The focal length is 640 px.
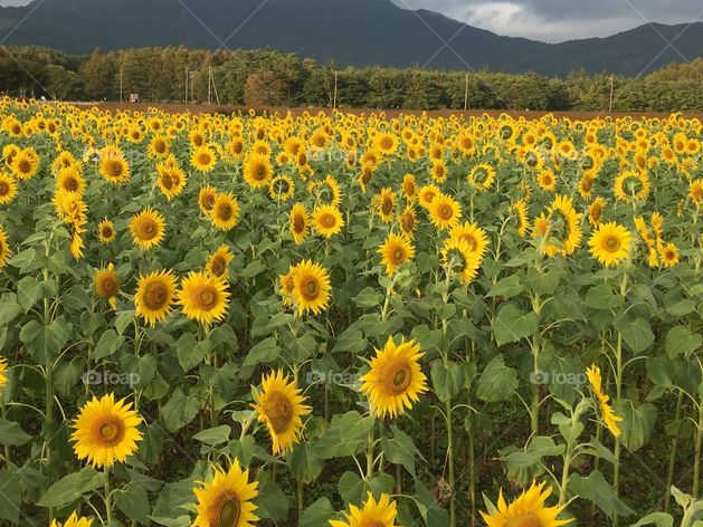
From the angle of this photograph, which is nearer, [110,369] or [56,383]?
[56,383]

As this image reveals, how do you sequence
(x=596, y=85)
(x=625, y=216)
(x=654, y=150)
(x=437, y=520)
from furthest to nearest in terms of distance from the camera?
1. (x=596, y=85)
2. (x=654, y=150)
3. (x=625, y=216)
4. (x=437, y=520)

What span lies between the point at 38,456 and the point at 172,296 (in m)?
1.25

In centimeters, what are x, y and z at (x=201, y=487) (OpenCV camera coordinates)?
(-53, 78, 227)

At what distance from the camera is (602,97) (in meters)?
59.0

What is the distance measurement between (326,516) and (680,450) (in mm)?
4181

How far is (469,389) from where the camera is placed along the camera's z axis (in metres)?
5.25

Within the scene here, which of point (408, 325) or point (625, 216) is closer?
point (408, 325)

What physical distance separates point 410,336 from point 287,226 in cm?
200

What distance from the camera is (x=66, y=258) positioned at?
482cm

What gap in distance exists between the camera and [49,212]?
670 centimetres

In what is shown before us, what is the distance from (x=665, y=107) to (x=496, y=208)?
5579 cm

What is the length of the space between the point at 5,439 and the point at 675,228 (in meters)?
8.33

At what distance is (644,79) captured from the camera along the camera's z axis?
65.4m

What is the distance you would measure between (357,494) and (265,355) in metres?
1.34

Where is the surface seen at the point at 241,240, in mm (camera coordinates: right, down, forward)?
(-1096, -232, 6334)

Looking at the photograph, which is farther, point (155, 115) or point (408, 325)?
point (155, 115)

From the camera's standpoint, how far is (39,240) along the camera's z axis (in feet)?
15.4

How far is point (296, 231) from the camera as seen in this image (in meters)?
5.99

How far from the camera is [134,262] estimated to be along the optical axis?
229 inches

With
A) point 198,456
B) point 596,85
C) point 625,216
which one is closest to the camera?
point 198,456

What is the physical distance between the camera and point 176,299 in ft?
14.2

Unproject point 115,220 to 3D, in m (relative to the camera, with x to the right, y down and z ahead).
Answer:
(-2.60, -0.48, 6.91)
